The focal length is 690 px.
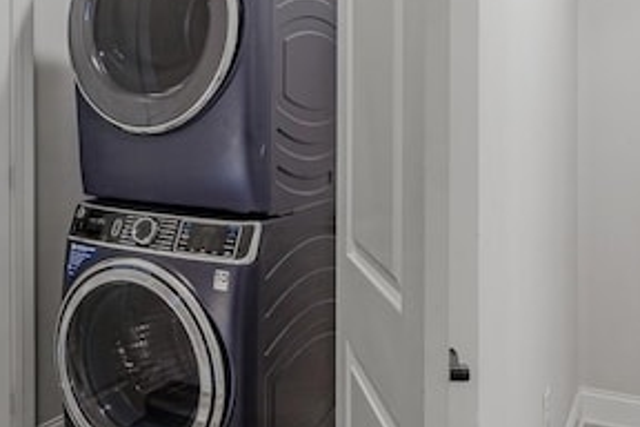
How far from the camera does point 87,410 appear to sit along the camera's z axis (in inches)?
80.8

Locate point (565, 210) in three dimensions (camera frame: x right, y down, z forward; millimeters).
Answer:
(829, -25, 2498)

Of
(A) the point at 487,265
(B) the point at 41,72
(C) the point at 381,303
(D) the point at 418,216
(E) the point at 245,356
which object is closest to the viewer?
(D) the point at 418,216

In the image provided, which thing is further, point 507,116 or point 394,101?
point 507,116

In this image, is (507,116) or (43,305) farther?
(43,305)

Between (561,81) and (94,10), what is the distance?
1.52 metres

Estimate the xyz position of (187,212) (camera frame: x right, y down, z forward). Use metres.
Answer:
(-0.39, -0.01, 2.01)

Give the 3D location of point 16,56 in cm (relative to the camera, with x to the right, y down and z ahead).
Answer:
(-94, -48, 201)

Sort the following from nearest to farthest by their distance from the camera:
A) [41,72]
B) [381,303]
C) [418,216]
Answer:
[418,216], [381,303], [41,72]

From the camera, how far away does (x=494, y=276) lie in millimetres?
1458

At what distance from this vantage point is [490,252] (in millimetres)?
1409

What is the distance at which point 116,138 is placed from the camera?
197 centimetres

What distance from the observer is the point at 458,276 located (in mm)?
882

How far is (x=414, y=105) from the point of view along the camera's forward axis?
37.3 inches

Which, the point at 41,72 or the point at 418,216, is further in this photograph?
the point at 41,72

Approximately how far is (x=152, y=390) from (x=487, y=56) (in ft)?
4.65

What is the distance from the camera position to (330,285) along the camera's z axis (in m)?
2.32

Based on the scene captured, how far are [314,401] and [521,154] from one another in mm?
1028

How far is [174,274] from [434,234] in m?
1.11

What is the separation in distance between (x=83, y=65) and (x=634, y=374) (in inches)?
94.8

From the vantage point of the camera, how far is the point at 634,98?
2809 mm

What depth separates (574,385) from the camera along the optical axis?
114 inches

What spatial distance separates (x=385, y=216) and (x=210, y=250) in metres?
0.83
